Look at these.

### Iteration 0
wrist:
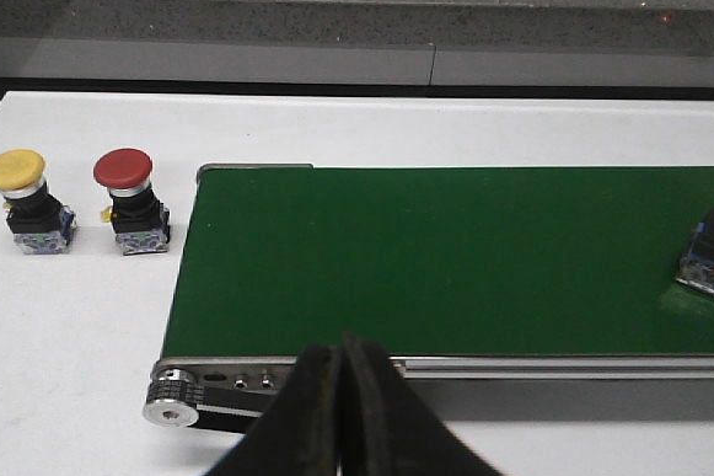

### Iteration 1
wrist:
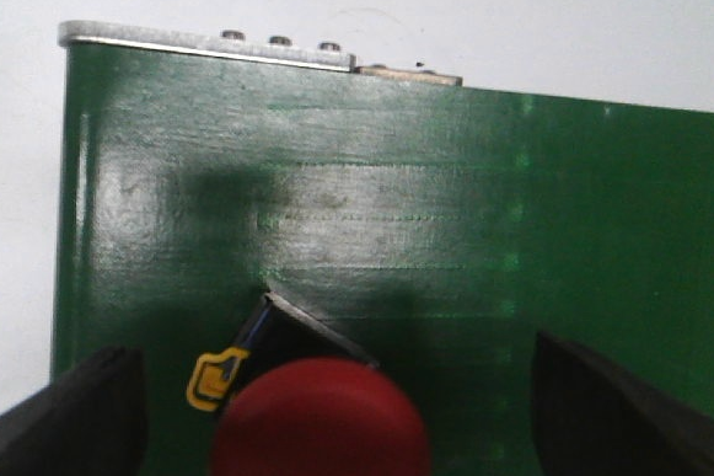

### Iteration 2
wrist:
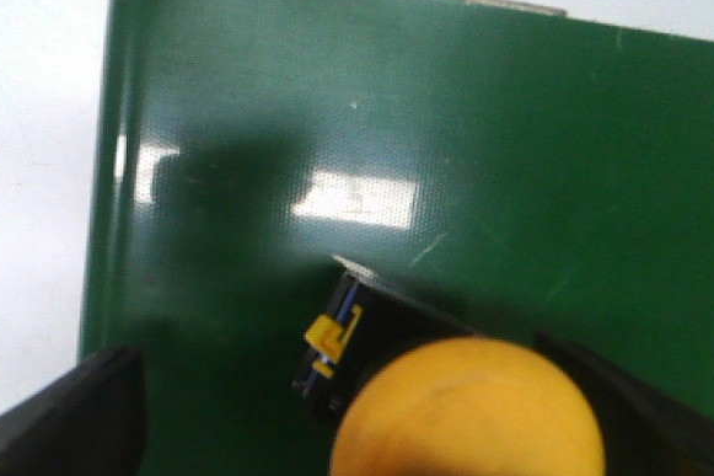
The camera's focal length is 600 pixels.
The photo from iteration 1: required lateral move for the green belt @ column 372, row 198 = right
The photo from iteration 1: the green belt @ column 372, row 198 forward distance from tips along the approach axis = 7.3cm
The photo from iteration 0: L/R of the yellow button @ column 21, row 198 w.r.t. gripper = left
